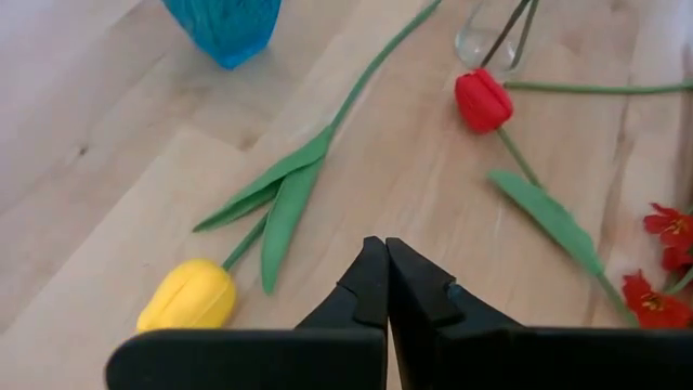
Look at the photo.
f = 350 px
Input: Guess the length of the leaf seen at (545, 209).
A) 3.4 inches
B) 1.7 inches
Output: A)
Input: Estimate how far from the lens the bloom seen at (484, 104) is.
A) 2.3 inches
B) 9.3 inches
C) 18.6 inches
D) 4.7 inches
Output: B)
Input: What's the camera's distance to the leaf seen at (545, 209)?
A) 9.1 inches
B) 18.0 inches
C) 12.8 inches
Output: A)
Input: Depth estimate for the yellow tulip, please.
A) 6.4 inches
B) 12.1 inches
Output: A)
